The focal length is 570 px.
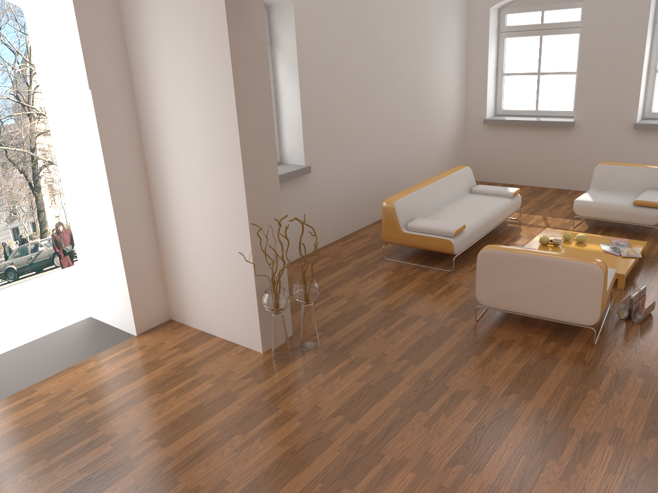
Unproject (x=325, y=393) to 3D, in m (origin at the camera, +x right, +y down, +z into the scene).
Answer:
(-0.02, 0.98, 3.81)

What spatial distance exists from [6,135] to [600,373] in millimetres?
5741

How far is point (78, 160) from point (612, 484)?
13.9ft

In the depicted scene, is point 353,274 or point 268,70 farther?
point 353,274

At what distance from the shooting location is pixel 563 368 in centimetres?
393

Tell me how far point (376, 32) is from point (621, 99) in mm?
3527

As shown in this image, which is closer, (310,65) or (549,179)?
(310,65)

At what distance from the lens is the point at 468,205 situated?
661cm

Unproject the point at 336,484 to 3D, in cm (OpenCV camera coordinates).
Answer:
(4, 126, 301)

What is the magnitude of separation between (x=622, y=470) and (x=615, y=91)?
20.2 ft

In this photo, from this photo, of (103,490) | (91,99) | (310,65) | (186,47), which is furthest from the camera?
(310,65)

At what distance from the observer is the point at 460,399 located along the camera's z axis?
12.0 feet

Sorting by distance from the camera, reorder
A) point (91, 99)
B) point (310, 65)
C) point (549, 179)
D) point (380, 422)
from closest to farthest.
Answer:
point (380, 422)
point (91, 99)
point (310, 65)
point (549, 179)

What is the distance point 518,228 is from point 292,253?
2756 mm

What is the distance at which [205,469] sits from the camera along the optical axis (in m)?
3.17

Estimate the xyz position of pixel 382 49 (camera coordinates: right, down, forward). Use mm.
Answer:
(654, -2409, 6948)

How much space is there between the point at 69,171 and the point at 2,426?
6.66 feet

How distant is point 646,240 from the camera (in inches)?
245

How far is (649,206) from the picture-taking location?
614 centimetres

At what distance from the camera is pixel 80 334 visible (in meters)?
5.15

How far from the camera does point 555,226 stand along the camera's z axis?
683 centimetres

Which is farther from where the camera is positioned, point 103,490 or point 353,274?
point 353,274

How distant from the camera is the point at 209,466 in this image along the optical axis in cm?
320
